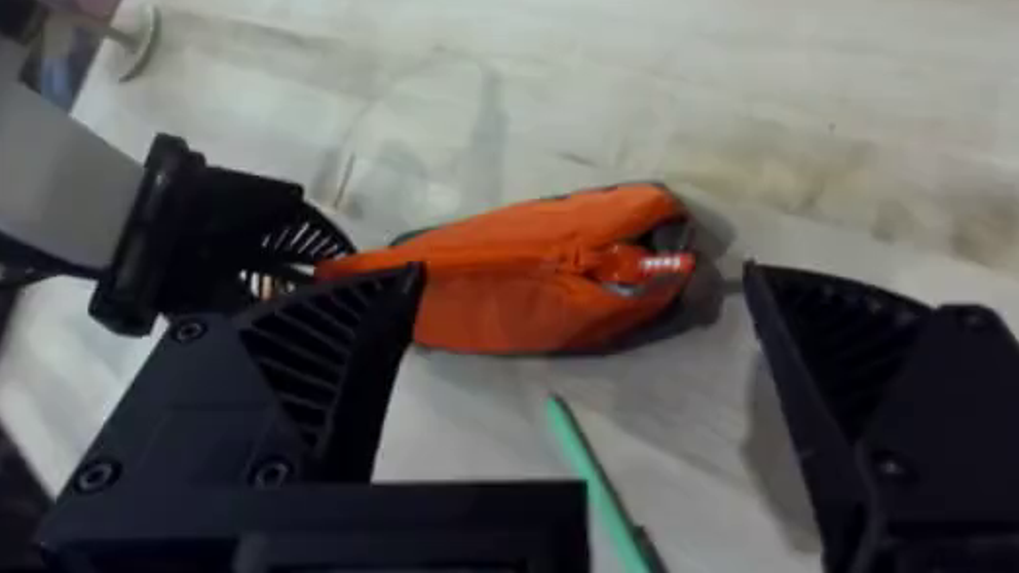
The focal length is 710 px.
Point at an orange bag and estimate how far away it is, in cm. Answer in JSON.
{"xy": [560, 269], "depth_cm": 33.4}
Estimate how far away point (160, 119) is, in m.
0.769
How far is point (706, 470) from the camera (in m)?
0.352
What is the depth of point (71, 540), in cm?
9.9
